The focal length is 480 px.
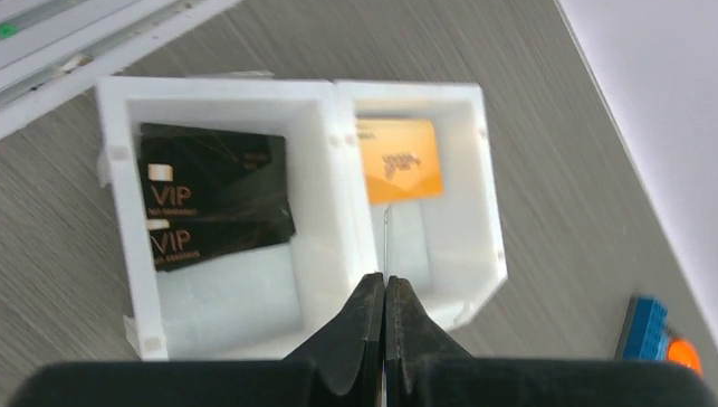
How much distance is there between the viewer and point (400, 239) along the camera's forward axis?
0.391m

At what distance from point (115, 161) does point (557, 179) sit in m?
0.426

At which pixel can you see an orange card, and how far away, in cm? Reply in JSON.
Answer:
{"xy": [400, 160], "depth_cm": 35.1}

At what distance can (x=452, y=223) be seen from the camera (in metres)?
0.373

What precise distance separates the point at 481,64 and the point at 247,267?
29.2 cm

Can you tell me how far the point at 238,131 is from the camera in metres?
0.305

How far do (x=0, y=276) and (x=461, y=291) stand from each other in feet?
0.959

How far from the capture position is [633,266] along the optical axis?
56.5cm

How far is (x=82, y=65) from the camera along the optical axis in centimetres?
30.4

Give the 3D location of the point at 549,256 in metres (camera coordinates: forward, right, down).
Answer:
(0.488, 0.199, 0.055)

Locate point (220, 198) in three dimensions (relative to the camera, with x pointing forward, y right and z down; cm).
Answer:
(29.0, -8.1, -0.3)

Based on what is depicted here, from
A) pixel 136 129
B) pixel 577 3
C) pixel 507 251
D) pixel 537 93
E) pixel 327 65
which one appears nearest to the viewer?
pixel 136 129

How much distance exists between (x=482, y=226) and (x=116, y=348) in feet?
0.821

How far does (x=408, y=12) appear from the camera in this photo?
41.9 cm

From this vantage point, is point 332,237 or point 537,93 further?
point 537,93

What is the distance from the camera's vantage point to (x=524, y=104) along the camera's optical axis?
48.6 centimetres

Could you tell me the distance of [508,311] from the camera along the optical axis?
0.449 m

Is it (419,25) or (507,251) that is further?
(507,251)
